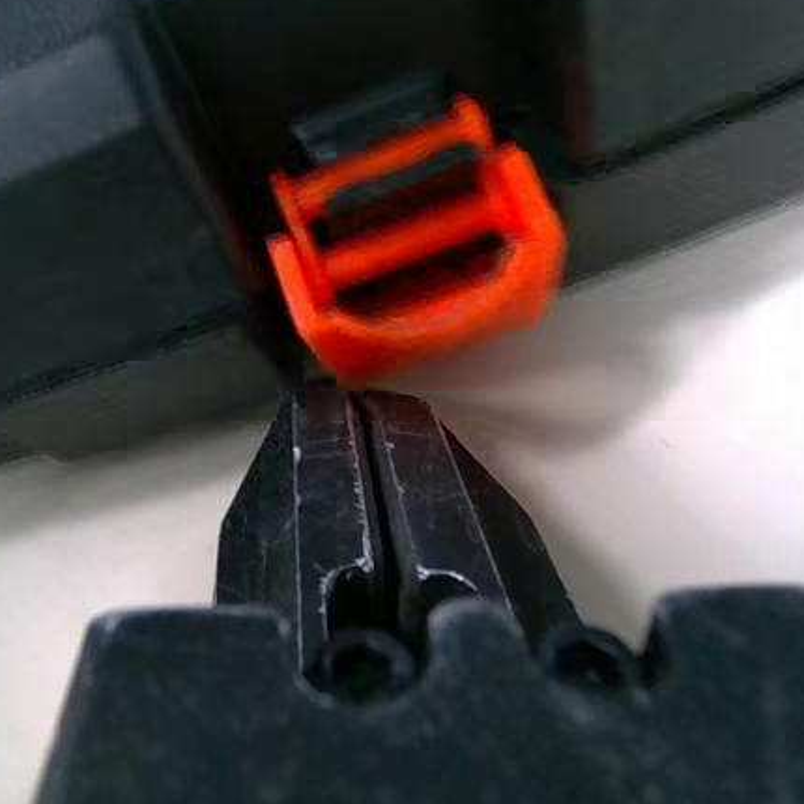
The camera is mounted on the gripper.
(1) Ignore everything else; how wide is the orange latch @ 421,249?
Solution: 3 cm
(2) For this image, determine the depth of the orange latch @ 421,249.
Solution: 8 cm
